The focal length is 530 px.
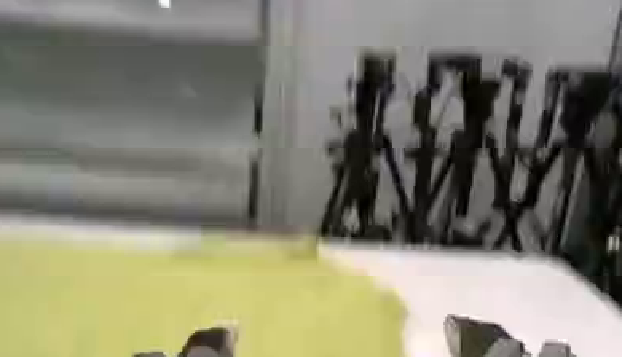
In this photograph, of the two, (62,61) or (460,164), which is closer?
(460,164)

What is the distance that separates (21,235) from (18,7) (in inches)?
25.62

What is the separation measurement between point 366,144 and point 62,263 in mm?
754

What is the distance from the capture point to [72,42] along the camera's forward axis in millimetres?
1499

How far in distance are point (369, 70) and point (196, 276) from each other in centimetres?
75.2

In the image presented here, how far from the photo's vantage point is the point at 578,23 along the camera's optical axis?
1701 millimetres

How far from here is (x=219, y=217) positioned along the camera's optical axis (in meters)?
1.500

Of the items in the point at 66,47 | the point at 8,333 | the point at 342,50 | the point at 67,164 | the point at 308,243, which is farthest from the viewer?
the point at 342,50

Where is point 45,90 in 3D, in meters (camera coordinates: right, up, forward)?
(-0.738, 0.243, 1.524)

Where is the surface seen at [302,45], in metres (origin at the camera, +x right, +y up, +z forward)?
(-0.025, 0.411, 1.689)

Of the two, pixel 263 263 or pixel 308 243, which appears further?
pixel 308 243

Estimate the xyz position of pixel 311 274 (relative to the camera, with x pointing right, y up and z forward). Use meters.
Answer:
(0.002, -0.111, 0.600)

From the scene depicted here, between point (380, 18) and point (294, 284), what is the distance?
1.291 meters

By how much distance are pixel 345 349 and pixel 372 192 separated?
75.6 centimetres

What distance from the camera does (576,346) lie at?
1.554ft

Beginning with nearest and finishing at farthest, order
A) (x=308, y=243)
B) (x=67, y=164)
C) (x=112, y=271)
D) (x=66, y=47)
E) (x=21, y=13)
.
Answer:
(x=112, y=271)
(x=308, y=243)
(x=21, y=13)
(x=67, y=164)
(x=66, y=47)

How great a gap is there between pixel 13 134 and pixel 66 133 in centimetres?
14.8

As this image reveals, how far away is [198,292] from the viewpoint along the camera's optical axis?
0.534 m

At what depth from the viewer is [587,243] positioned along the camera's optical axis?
1247 millimetres

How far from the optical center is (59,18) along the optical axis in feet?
3.659

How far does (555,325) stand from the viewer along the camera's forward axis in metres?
0.517

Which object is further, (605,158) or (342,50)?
(342,50)

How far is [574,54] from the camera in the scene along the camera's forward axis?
172.0 cm
